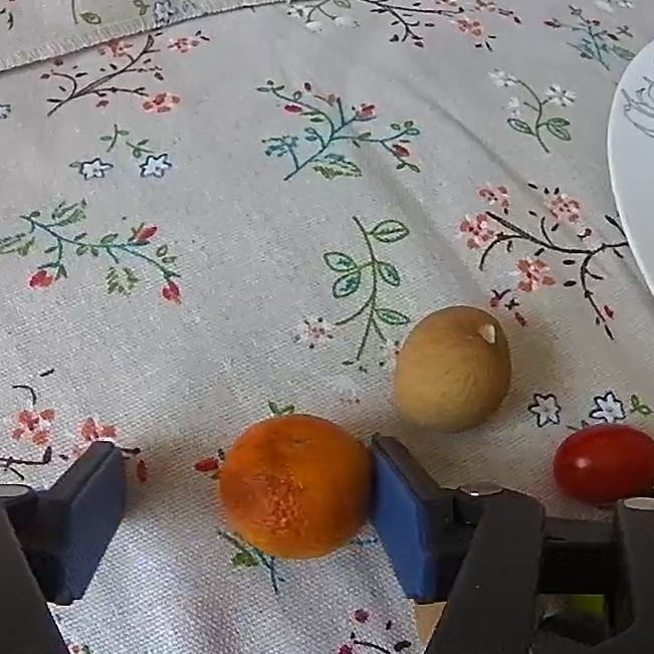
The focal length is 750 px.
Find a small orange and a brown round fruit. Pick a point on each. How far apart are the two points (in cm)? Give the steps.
Small orange: pixel (295, 485), depth ~ 13.7 cm
Brown round fruit: pixel (453, 368), depth ~ 15.5 cm
Difference across the image ~ 4.0 cm
Depth difference = 15.5 - 13.7 = 1.8 cm
Straight-line distance = sqrt(difference across the image**2 + depth difference**2) = sqrt(4.0**2 + 1.8**2) = 4.4 cm
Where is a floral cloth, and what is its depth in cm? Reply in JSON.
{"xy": [150, 147], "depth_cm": 22.5}
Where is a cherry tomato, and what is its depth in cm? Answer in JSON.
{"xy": [607, 463], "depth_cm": 15.2}
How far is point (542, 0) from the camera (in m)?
0.28
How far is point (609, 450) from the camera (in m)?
0.15
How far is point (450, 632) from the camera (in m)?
0.07
